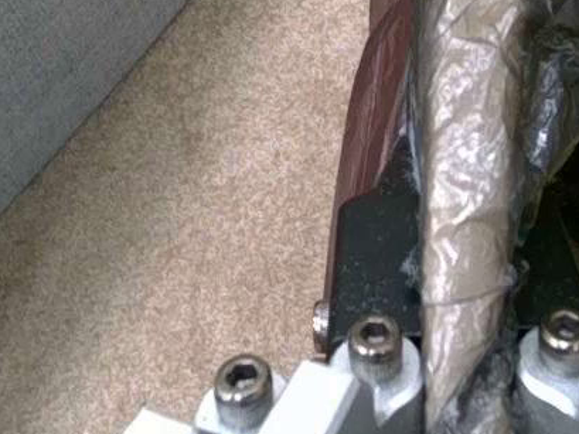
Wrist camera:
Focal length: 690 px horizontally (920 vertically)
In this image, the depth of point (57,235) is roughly 546 mm.
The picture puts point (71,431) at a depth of 491 mm.
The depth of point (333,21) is 567 mm.
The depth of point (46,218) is 553 mm.
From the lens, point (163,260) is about 521 mm away.
